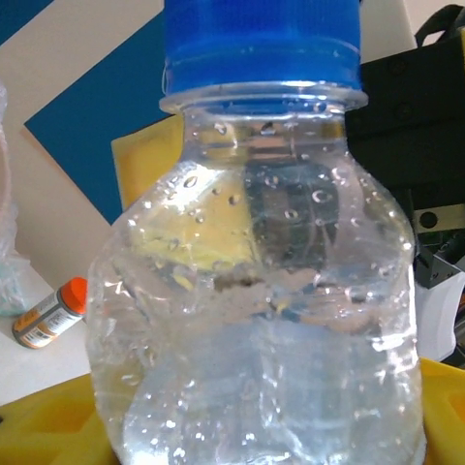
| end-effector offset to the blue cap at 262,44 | 0cm to the left, then 7cm up, then 0cm back |
